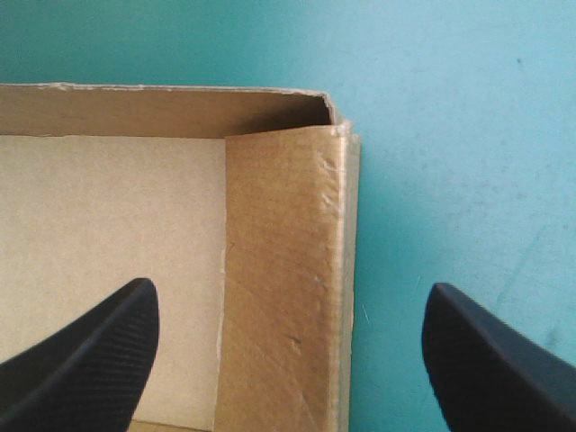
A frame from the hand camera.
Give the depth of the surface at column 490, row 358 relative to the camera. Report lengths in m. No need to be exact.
0.09m
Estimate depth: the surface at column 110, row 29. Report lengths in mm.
280mm
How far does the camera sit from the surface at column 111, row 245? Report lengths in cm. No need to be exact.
28cm
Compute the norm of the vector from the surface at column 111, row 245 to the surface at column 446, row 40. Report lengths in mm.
230mm
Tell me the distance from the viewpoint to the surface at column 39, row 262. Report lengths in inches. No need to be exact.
12in
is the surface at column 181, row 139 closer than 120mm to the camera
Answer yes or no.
no
